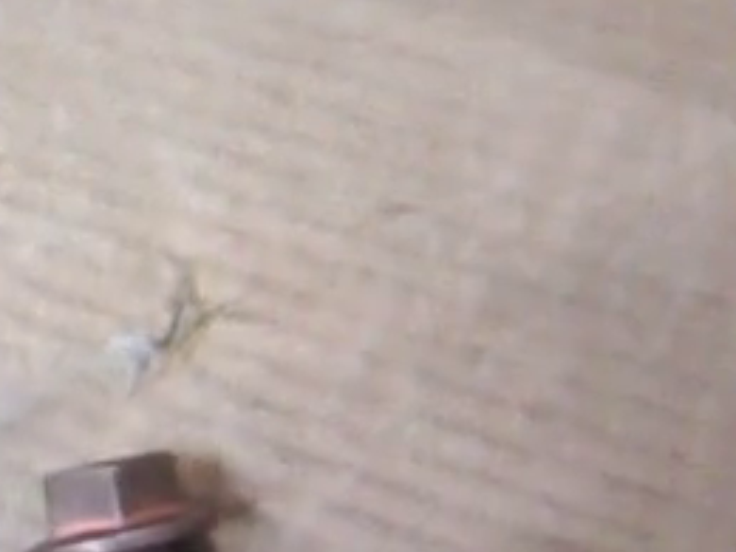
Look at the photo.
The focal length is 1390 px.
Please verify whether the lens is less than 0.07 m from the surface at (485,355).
Nope.
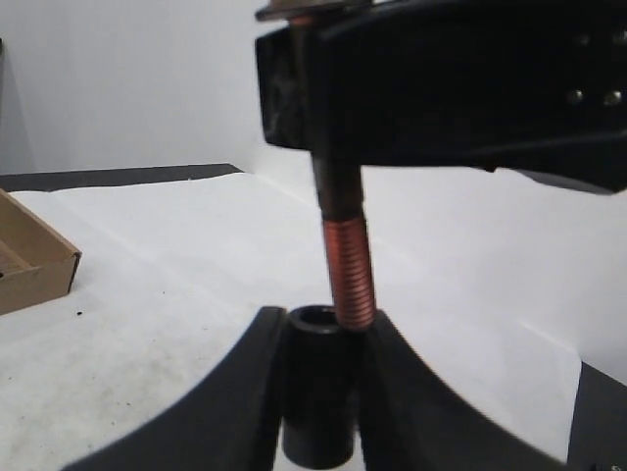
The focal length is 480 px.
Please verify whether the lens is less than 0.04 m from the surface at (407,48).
Nope.
